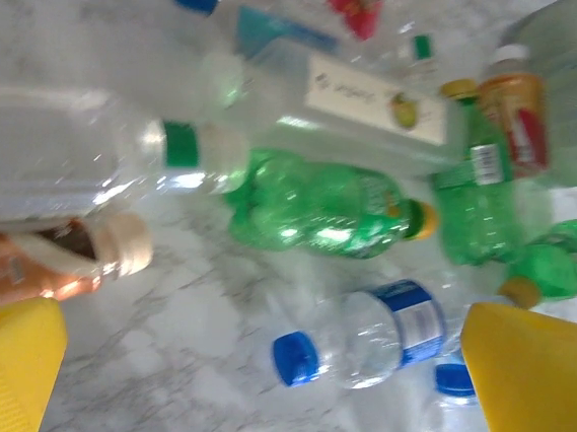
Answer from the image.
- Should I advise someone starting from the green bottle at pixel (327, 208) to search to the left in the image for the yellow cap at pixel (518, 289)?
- No.
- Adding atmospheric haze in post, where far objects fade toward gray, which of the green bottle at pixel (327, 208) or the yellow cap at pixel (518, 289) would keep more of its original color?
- The green bottle.
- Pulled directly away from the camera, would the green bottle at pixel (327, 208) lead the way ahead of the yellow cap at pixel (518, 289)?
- No.
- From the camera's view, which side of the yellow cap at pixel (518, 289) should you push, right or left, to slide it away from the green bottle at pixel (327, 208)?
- Left.
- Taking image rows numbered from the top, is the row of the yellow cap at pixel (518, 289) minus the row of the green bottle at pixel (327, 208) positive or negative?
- Positive.
